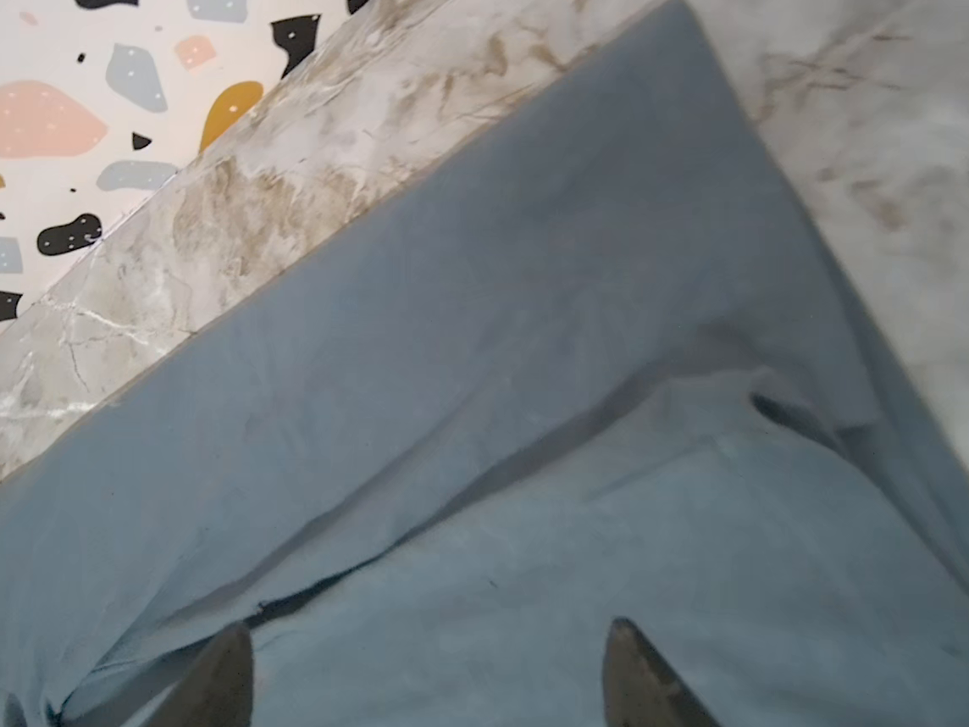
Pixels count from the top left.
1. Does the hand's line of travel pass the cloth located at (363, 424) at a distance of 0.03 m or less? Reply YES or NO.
NO
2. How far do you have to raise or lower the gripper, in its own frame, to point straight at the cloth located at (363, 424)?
0.046 m down
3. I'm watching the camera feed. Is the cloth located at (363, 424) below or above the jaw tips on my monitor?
above
